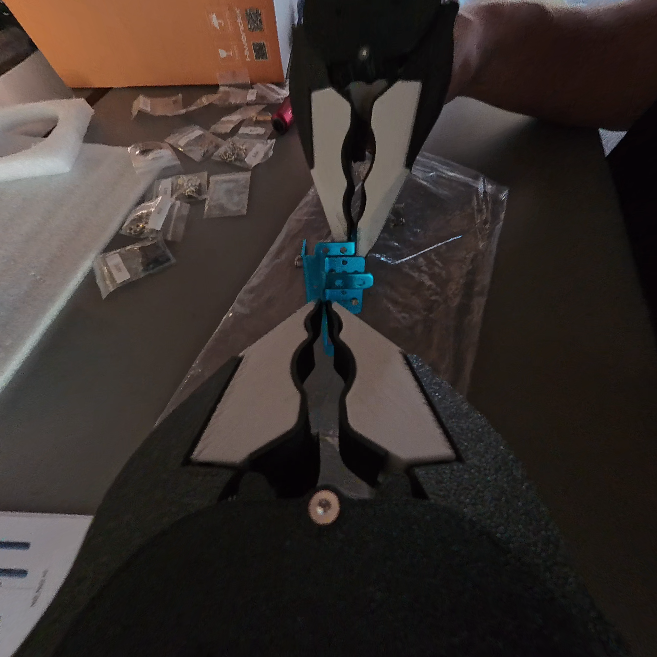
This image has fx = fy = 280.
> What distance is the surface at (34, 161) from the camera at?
About 264 mm
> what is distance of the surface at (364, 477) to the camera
About 76 mm
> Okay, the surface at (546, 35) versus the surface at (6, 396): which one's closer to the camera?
The surface at (6, 396)
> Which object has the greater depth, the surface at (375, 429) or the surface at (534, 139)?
The surface at (534, 139)
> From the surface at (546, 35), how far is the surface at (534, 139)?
About 81 mm
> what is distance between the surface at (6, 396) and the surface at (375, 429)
About 257 mm
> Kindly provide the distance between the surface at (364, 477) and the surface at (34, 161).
About 401 mm
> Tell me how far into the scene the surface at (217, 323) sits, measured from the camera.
About 206 mm
